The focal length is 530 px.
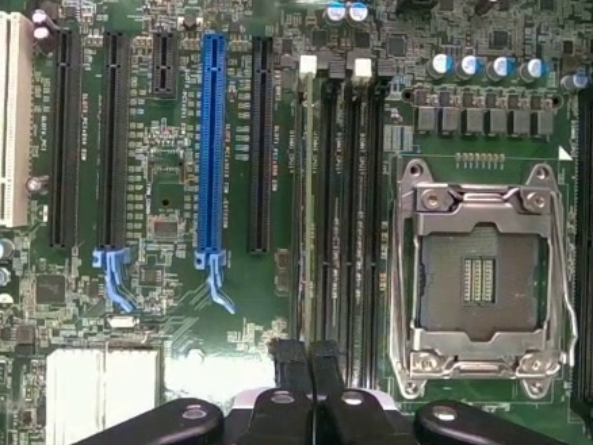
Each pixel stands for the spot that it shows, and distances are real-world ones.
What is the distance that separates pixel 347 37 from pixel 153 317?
5.72 inches

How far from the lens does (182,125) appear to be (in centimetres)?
22.3

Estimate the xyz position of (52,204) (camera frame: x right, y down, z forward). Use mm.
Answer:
(-100, -7, 215)

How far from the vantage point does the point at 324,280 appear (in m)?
0.229

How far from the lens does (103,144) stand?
0.221 m

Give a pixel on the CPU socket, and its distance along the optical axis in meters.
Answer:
(477,272), 0.232 meters

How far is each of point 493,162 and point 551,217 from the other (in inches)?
1.34

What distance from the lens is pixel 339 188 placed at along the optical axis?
0.746 feet

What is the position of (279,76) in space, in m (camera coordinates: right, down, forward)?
(-0.007, -0.062, 0.224)

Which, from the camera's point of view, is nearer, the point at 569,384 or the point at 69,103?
the point at 69,103

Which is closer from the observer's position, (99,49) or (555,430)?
(99,49)

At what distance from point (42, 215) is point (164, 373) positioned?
8.4 cm

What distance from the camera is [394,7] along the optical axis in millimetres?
227

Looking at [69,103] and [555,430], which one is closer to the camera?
[69,103]

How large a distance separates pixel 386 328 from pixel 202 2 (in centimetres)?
16.0

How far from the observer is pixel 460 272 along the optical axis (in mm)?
231

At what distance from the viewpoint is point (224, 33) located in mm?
222

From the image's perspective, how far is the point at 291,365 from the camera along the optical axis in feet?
0.443
